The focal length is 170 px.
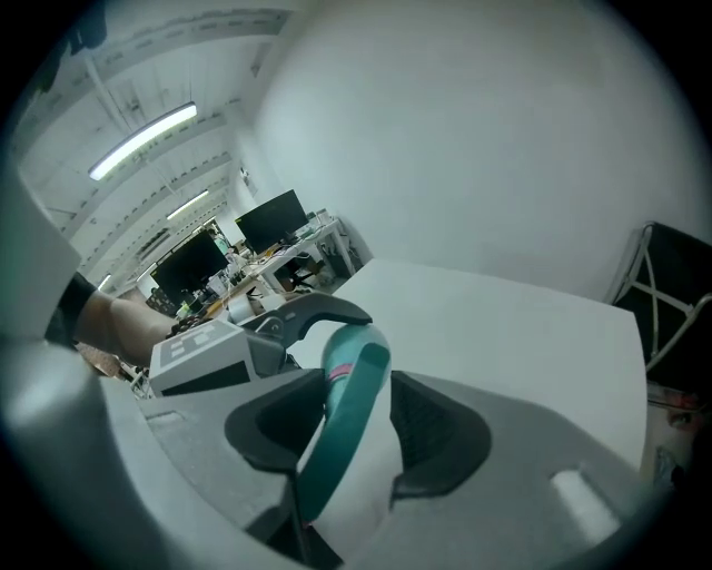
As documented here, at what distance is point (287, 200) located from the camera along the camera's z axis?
1392 mm

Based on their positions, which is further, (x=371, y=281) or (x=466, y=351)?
(x=371, y=281)

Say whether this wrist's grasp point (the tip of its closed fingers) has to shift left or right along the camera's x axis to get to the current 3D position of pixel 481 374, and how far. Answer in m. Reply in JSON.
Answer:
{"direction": "right", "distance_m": 0.211}

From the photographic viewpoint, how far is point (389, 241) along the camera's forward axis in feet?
4.677

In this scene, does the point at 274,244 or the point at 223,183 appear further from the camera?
the point at 223,183

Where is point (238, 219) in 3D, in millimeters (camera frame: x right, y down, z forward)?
(-976, -534, 1170)

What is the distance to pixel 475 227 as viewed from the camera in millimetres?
847

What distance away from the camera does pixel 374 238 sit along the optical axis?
1.539 meters

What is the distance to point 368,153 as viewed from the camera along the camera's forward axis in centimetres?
98.2

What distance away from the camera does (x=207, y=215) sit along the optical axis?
13.223 feet

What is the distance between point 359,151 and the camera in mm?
1017

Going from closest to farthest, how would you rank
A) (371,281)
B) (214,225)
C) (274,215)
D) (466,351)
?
1. (466,351)
2. (371,281)
3. (274,215)
4. (214,225)

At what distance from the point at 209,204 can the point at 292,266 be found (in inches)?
183.88

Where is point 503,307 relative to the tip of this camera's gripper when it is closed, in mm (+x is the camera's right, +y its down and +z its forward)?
(319, -3, 182)

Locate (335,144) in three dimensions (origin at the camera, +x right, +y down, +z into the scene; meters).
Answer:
(-0.168, -1.100, 1.086)

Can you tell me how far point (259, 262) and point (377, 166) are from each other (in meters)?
1.265

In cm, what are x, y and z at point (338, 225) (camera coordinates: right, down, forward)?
(-18.3, -59.7, 163.9)

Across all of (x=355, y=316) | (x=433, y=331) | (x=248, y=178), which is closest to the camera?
(x=355, y=316)

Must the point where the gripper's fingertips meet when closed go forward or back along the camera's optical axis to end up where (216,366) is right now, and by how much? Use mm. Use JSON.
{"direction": "back", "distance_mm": 31}

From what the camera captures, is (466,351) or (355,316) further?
(466,351)

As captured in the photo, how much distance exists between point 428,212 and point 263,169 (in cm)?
217.5

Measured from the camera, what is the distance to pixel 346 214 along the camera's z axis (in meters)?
1.578

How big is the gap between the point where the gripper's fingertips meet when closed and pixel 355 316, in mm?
84

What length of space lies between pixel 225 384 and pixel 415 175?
118.3 cm

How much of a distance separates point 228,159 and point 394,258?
3968 mm

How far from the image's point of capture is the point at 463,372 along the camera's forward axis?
23.6 cm

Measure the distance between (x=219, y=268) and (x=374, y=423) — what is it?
5.248ft
